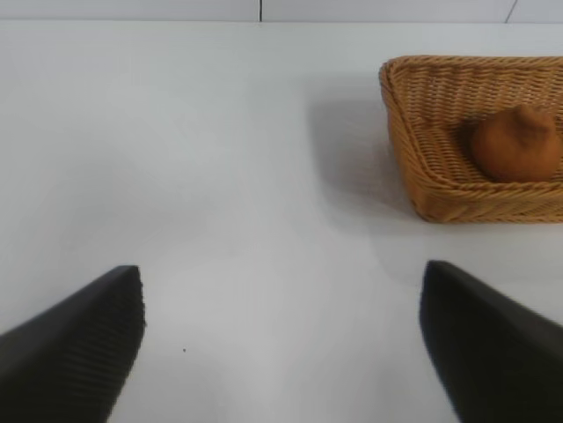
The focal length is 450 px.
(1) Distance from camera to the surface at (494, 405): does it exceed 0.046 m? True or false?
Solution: True
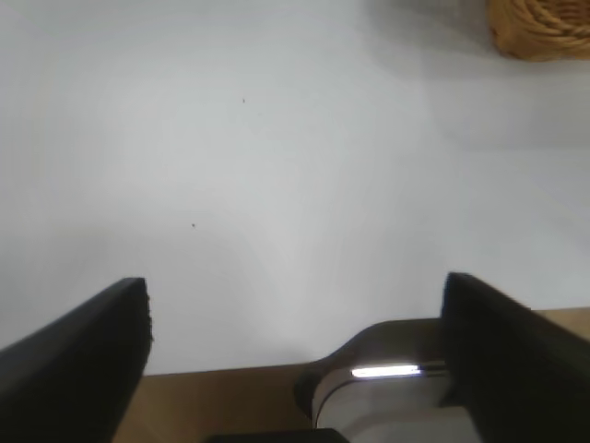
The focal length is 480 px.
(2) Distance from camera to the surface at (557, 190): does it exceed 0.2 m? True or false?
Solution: True
